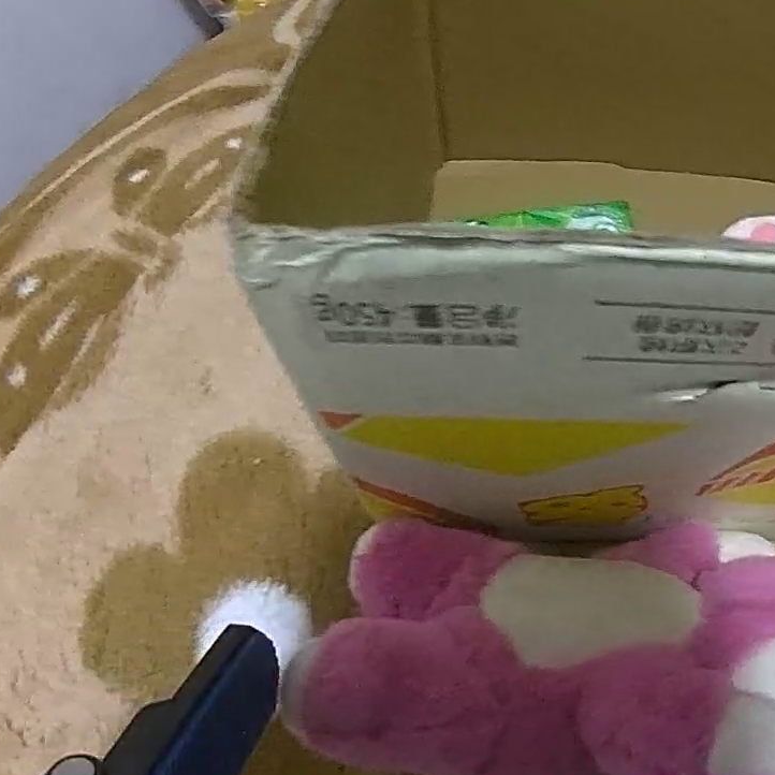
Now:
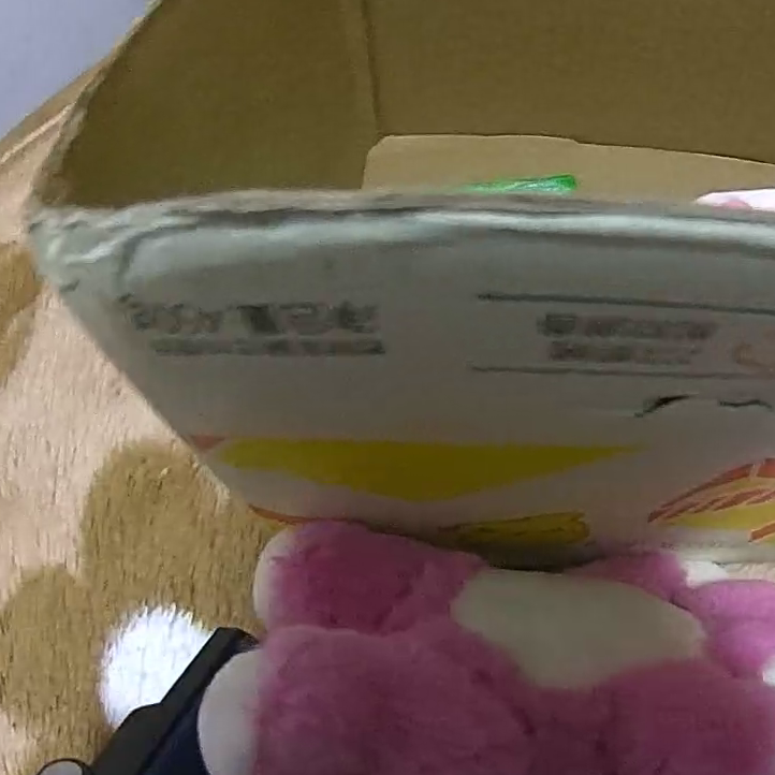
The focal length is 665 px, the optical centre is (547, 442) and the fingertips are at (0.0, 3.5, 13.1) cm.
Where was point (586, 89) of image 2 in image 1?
[629, 121]
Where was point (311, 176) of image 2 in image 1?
[399, 198]
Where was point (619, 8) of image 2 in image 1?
[662, 48]
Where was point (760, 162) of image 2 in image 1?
out of view
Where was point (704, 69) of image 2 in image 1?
[738, 102]
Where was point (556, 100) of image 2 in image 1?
[603, 129]
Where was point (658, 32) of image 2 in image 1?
[697, 70]
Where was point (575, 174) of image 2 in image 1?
[627, 199]
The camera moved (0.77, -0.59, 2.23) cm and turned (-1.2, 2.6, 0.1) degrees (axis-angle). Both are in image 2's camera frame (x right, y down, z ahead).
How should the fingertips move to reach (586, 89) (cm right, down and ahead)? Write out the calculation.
Match in image 1: (629, 121)
Lens distortion: too large to triangulate
Estimated depth ~ 18.3 cm
Right of the camera ~ 1.2 cm
Down from the camera ~ -10.8 cm
From the fingertips = (right, down, depth) - fingertips = (1.2, -10.8, 18.3) - (0.0, 3.5, 13.1) = (1.2, -14.3, 5.2) cm
Would closing now pinch that exact spot? no
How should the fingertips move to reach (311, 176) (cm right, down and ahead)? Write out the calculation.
Match in image 1: (399, 198)
Lens distortion: too large to triangulate
Estimated depth ~ 13.8 cm
Right of the camera ~ -5.5 cm
Down from the camera ~ -6.2 cm
From the fingertips = (right, down, depth) - fingertips = (-5.5, -6.2, 13.8) - (0.0, 3.5, 13.1) = (-5.5, -9.7, 0.7) cm
Would closing now pinch that exact spot? no
